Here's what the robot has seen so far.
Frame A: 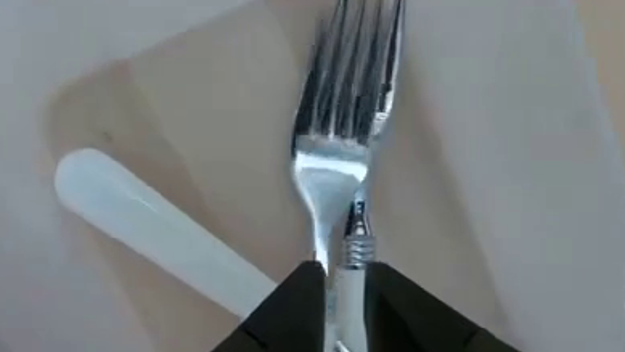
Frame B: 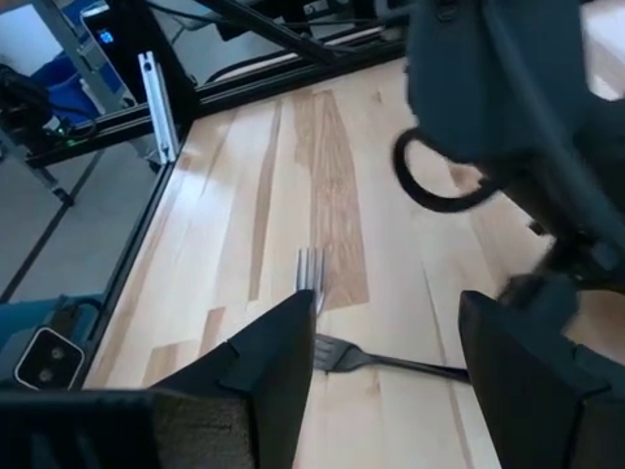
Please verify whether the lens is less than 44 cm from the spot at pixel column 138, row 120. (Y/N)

N.

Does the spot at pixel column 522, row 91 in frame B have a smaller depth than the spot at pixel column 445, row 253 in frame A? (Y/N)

Y.

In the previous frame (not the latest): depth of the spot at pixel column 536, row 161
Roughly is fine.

17 cm.

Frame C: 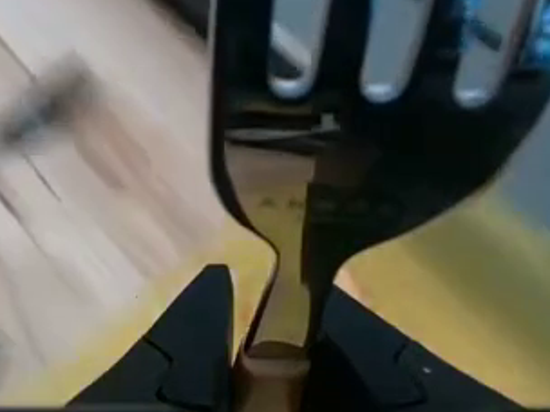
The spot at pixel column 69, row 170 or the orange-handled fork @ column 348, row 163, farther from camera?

The spot at pixel column 69, row 170.

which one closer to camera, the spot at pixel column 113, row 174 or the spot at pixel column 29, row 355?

The spot at pixel column 29, row 355.

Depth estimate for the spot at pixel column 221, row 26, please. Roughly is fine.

6 cm.

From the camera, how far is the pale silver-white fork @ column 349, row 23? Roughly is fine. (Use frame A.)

15 cm.

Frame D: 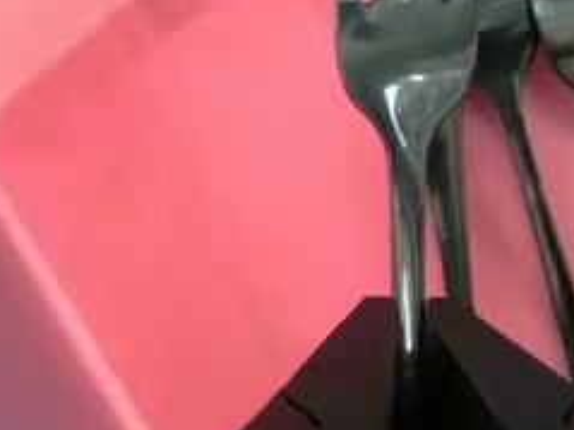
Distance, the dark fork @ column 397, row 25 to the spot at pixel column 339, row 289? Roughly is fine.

8 cm.

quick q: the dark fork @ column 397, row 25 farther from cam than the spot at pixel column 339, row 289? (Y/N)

N.

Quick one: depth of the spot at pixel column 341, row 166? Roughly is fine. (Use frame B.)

44 cm.

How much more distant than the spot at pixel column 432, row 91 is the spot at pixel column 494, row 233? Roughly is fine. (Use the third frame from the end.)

16 cm.

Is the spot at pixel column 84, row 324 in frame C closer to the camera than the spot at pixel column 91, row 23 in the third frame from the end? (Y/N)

Y.

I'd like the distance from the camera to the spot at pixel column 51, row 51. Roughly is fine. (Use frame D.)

20 cm.

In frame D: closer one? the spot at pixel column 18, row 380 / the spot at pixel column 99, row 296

The spot at pixel column 18, row 380.

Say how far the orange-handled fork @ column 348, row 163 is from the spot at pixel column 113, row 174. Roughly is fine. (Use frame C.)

24 cm.

